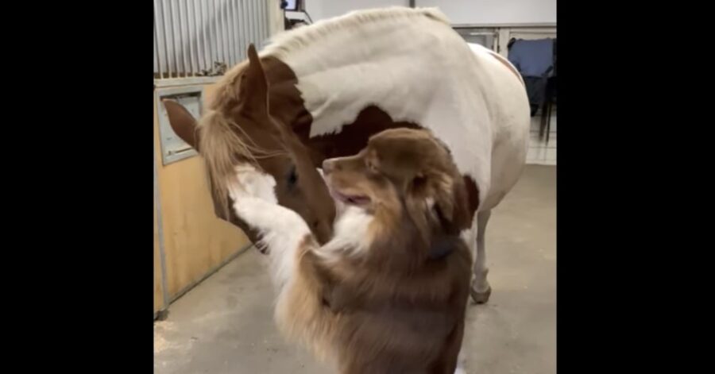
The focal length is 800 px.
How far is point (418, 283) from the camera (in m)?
2.543
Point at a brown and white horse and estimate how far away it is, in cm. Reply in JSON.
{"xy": [361, 103], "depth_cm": 282.8}
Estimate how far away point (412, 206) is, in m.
2.386
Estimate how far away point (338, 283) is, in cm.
254.6
